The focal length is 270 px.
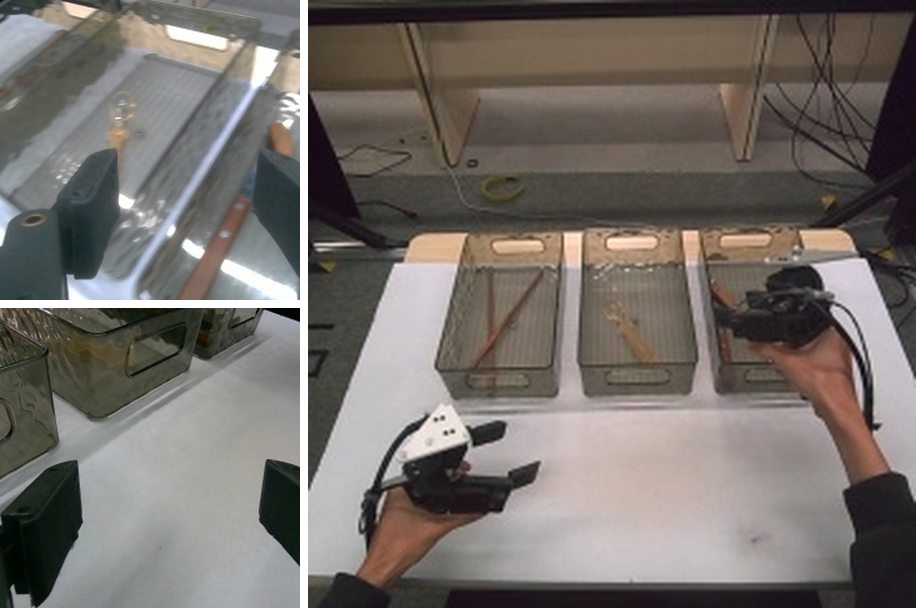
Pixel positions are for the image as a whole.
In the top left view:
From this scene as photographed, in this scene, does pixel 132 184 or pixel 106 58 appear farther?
pixel 106 58

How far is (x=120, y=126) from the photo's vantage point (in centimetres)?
29.6

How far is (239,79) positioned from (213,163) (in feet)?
0.426

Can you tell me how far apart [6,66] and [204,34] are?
0.972ft

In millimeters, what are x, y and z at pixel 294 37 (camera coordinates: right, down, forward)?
(134, -104, 245)

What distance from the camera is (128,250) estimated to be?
7.52 inches

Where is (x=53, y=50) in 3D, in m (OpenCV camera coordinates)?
(-0.103, -0.106, 0.294)

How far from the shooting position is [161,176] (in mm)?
190

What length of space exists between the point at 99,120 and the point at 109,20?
0.114 meters

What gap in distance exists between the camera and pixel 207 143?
25.0 centimetres

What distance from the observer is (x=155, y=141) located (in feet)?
0.939

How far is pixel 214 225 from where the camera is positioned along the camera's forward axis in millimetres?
219

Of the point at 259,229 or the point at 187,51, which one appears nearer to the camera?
the point at 259,229

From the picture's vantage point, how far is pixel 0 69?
0.410 metres

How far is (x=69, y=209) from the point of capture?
0.068 metres

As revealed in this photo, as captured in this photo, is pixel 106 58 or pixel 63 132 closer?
pixel 63 132

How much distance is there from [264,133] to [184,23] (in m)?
0.158

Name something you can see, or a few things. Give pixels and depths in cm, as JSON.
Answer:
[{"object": "wood-handled knife", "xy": [216, 249], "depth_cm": 21.0}]
